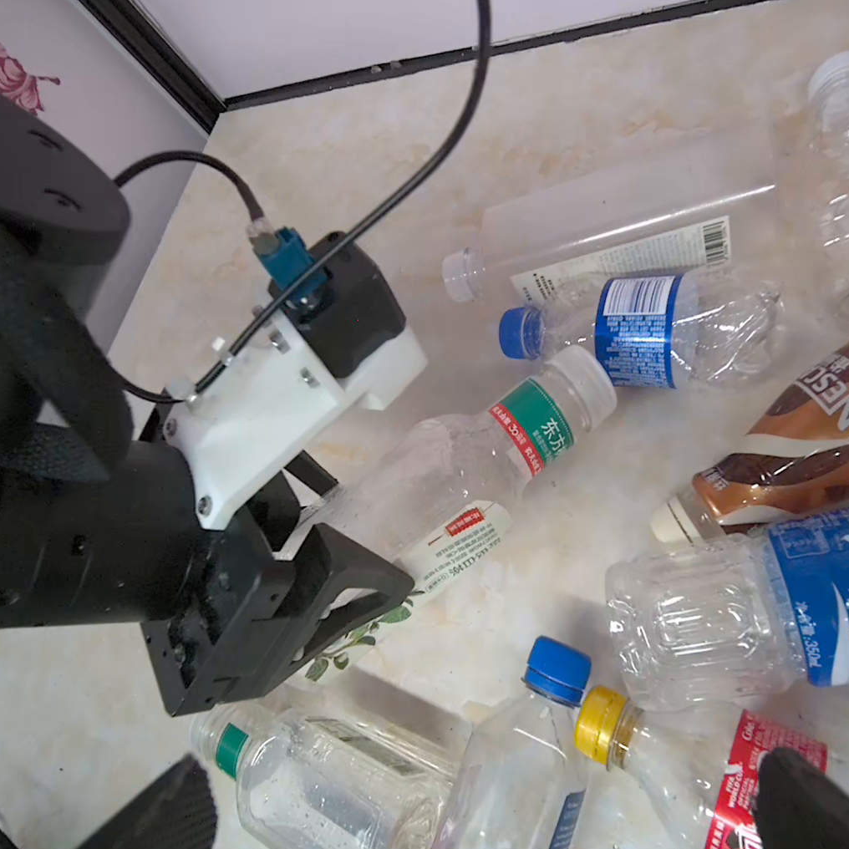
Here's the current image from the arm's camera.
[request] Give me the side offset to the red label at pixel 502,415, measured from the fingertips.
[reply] right by 1.3 centimetres
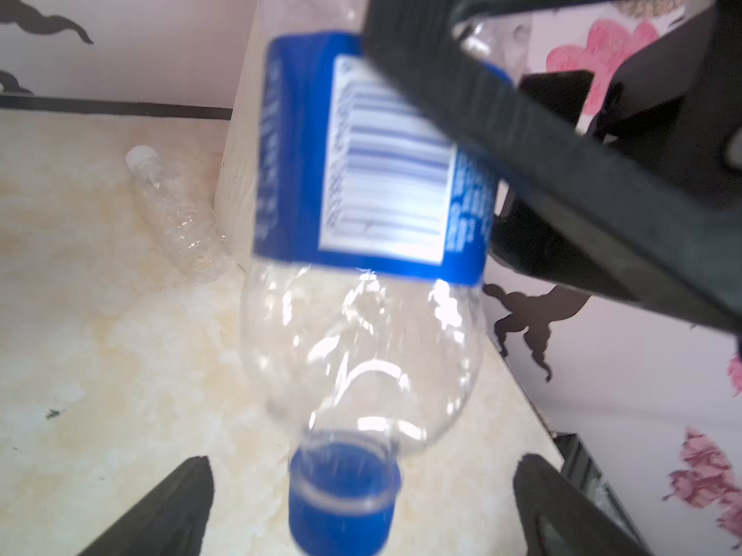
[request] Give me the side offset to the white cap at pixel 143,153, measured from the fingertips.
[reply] left by 25.1 centimetres
